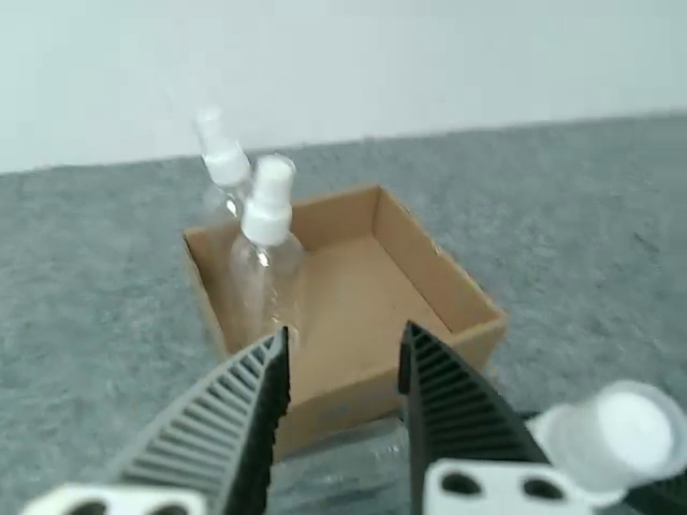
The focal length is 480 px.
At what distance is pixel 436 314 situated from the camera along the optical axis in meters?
0.402

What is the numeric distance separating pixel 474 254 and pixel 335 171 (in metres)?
0.187

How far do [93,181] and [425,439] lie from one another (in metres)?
0.487

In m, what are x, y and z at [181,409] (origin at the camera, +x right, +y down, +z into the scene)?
(-0.032, 0.029, 0.096)

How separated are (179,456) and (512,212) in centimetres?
46.5

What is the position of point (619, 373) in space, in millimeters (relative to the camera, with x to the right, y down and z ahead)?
(209, 84, 366)

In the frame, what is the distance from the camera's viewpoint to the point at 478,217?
0.490m

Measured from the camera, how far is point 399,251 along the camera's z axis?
42.9 cm

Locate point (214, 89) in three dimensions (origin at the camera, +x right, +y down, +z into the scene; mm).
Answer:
(-136, -184, 517)

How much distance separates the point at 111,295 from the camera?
1.251ft

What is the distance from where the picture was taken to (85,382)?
33.5cm

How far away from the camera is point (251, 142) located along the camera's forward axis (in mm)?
571

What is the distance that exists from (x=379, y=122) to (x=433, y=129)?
0.078 metres

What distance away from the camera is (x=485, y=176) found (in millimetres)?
539

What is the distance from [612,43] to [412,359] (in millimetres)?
640

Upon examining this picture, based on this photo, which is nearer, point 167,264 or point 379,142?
point 167,264

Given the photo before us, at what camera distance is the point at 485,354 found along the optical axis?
0.343m

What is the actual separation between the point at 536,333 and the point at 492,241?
10.6 centimetres

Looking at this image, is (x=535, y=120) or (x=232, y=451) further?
(x=535, y=120)

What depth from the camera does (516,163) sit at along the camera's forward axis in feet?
1.825

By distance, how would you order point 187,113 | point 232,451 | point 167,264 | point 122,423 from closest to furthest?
point 232,451 → point 122,423 → point 167,264 → point 187,113

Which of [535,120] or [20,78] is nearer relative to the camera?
[20,78]

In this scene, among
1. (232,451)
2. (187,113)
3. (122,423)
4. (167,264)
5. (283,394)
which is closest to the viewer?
(232,451)
